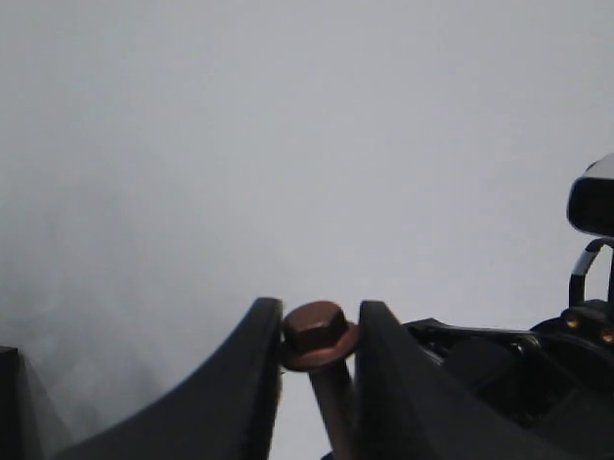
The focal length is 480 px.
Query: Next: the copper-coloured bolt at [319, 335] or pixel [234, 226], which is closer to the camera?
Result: The copper-coloured bolt at [319, 335]
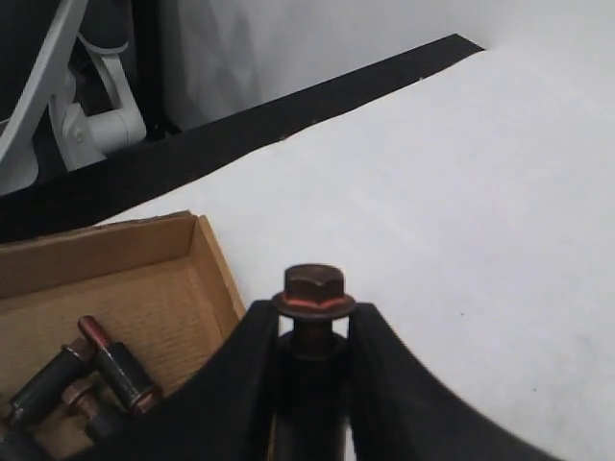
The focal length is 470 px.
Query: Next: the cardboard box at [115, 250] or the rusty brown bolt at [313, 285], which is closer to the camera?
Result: The rusty brown bolt
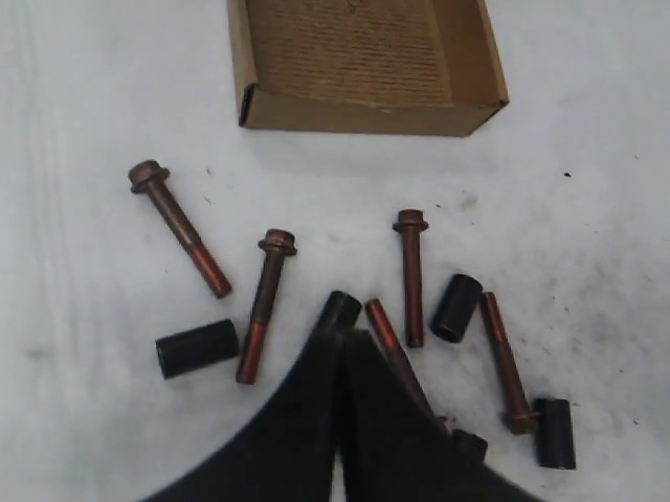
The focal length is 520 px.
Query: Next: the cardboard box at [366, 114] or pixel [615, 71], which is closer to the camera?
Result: The cardboard box at [366, 114]
